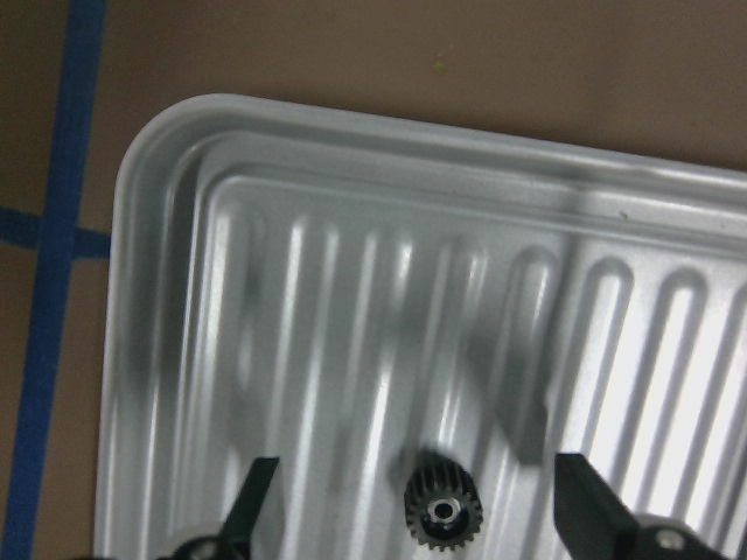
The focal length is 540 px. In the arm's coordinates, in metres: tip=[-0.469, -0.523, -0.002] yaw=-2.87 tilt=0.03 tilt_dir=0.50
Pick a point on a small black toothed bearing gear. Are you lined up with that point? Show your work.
Small black toothed bearing gear: at (441, 501)
Going straight down, the gripper lands at: (415, 475)
Offset right in the image ≈ 0.007 m
Offset up in the image ≈ -0.002 m
Image right, in the arm's axes = (cos(yaw), sin(yaw)) = (cos(-2.87), sin(-2.87)) = (-0.963, -0.268)
Image up, in the arm's axes = (-sin(yaw), cos(yaw)) = (0.268, -0.963)
Move = offset right × image right + offset up × image up = 0.007 × (-0.963, -0.268) + (-0.002) × (0.268, -0.963) = (-0.007, 0.000) m
New position = tip + move = (-0.469, -0.523) + (-0.007, 0.000) = (-0.476, -0.523) m
Length of the move = √((-0.007)² + 0.000²) = 0.007 m
Lined up (within 0.02 m)? 0.007 < 0.02, so yes
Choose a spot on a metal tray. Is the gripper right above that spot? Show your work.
Metal tray: at (348, 292)
Going straight down, the gripper lands at: (415, 475)
Offset right in the image ≈ -0.018 m
Offset up in the image ≈ 0.056 m
Image right, in the arm's axes = (cos(yaw), sin(yaw)) = (cos(-2.87), sin(-2.87)) = (-0.963, -0.268)
Image up, in the arm's axes = (-sin(yaw), cos(yaw)) = (0.268, -0.963)
Move = offset right × image right + offset up × image up = -0.018 × (-0.963, -0.268) + 0.056 × (0.268, -0.963) = (0.032, -0.049) m
New position = tip + move = (-0.469, -0.523) + (0.032, -0.049) = (-0.437, -0.572) m
Length of the move = √(0.032² + (-0.049)²) = 0.059 m
Lined up (within 0.02 m)? 0.059 ≥ 0.02, so no
